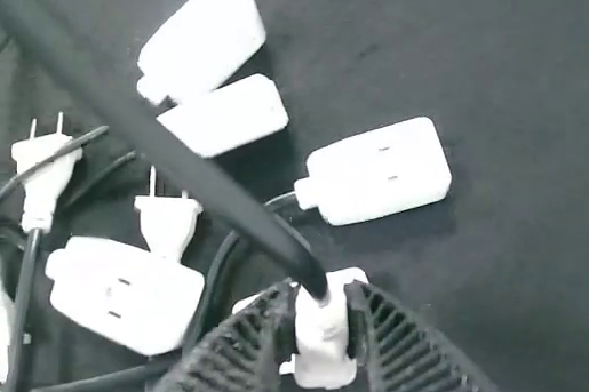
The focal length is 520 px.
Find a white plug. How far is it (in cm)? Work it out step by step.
Location: (167, 218)
Edges: (135, 201), (194, 230)
Size in pixels = sqrt((194 - 135)^2 + (230 - 201)^2) = 66 px
True size: about 2.5 cm
Distance = focal length * true size / size in pixels = 520 * 2.5 / 66 = 19.7 cm
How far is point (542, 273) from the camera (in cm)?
19.5
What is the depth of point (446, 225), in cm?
20.3
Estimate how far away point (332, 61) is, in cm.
22.8
